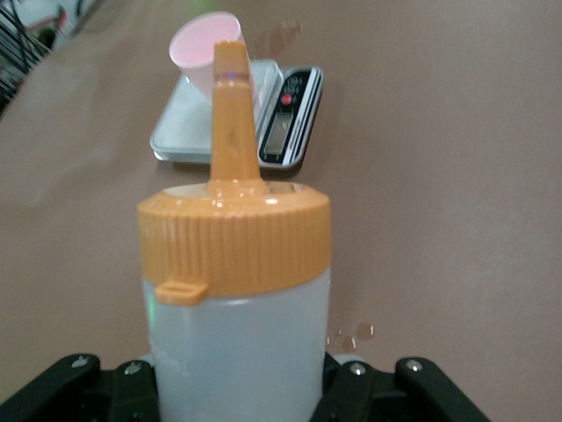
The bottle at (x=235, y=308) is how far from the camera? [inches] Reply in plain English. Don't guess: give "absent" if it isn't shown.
The bottle at (x=235, y=308) lies at roughly 2.8 inches from the camera.
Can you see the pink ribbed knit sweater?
No.
